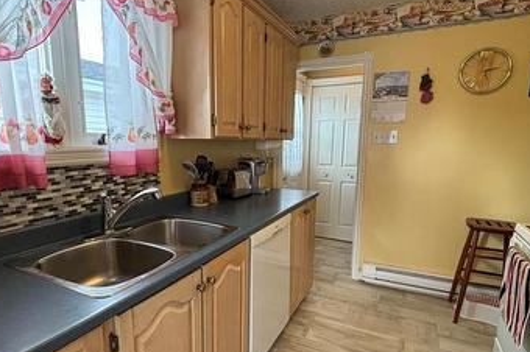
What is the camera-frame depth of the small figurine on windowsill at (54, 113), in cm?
121.4
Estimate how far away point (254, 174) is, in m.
2.350
